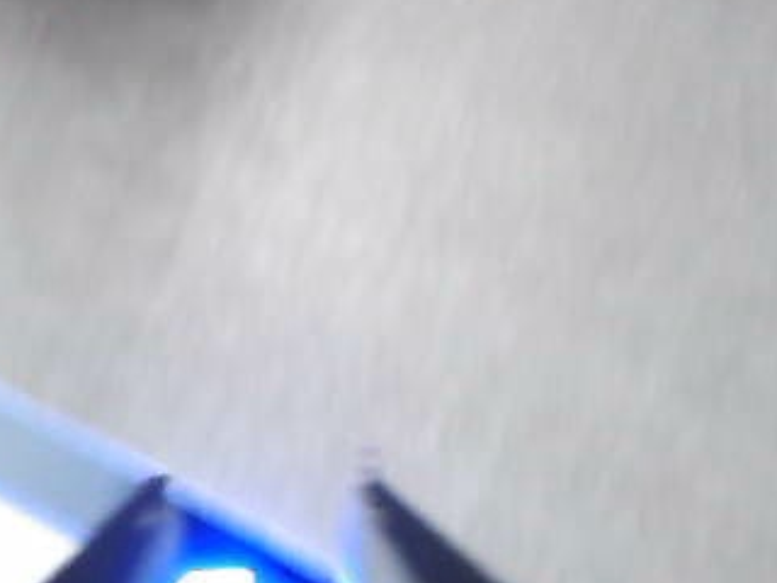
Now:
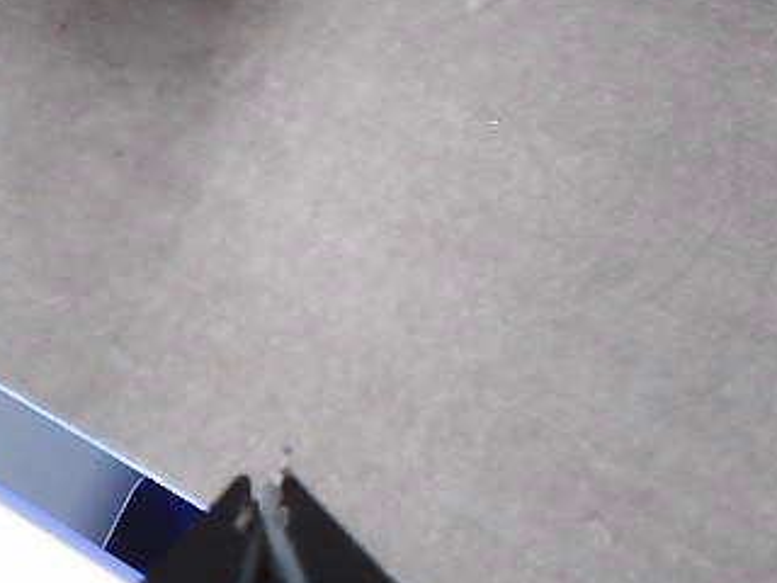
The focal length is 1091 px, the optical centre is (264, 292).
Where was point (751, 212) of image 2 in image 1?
[764, 183]
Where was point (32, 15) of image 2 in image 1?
[15, 23]
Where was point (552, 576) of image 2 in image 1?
[579, 569]
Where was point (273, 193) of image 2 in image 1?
[270, 191]
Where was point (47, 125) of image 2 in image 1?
[37, 134]
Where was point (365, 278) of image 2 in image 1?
[370, 273]
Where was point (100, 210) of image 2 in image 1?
[97, 218]
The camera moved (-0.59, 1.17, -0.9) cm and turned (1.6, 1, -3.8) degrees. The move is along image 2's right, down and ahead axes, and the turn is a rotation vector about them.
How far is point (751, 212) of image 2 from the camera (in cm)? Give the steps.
Match in image 1: (764, 183)
Lens distortion: small
Corrected for the turn = (764, 183) rotated by (-1.6, -1, 3.8) degrees = (745, 247)
Shift in y = 247 − 212 = 35 px
Pixels from centre = 247 − 292 = -45 px
Depth = (focal length × move down − pixels from centre × move ahead) / shift = (1091 × 1.17 − (-45) × (-0.9)) / 35 = (1276.47 − 40.5) / 35 = 1235.97 / 35 = 35.3 cm
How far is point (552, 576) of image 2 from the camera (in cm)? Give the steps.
Match in image 1: (579, 569)
Lens distortion: small
Corrected for the turn = (579, 569) rotated by (-1.6, -1, 3.8) degrees = (541, 620)
Shift in y = 620 − 576 = 44 px
Pixels from centre = 620 − 292 = 328 px
Depth = (focal length × move down − pixels from centre × move ahead) / shift = (1091 × 1.17 − 328 × (-0.9)) / 44 = (1276.47 − (-295.2)) / 44 = 1571.67 / 44 = 35.7 cm
